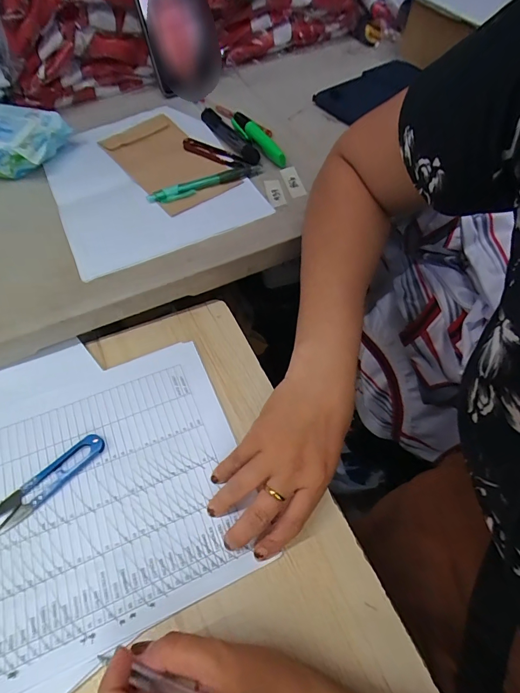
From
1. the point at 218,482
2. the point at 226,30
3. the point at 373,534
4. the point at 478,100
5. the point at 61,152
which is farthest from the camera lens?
the point at 226,30

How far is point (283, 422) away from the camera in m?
0.289

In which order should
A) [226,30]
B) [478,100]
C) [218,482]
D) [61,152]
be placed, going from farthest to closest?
[226,30]
[61,152]
[218,482]
[478,100]

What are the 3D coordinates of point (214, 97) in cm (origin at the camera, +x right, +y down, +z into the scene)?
(-6.9, -37.7, 57.6)

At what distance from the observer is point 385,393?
0.610m

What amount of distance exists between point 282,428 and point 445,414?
0.376 metres

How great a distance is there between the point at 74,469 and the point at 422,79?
0.406 meters

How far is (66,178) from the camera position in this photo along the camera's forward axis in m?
0.470

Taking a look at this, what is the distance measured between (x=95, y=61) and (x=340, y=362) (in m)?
0.584

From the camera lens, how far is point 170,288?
38.4 cm

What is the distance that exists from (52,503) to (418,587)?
0.328 meters

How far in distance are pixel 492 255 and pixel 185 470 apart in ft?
1.433

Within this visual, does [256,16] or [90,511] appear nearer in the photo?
[90,511]

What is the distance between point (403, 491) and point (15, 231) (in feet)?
1.713

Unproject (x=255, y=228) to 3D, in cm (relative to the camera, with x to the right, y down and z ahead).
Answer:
(-0.4, -12.9, 41.4)

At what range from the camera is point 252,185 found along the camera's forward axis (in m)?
0.456

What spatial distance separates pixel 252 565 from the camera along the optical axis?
29.0cm

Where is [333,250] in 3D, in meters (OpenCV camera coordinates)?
(0.064, -0.085, 0.334)

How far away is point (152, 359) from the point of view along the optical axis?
38.3 centimetres

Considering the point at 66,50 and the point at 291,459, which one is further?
the point at 66,50

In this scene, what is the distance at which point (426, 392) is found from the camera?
52.8cm

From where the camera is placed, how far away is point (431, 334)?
1.645 feet
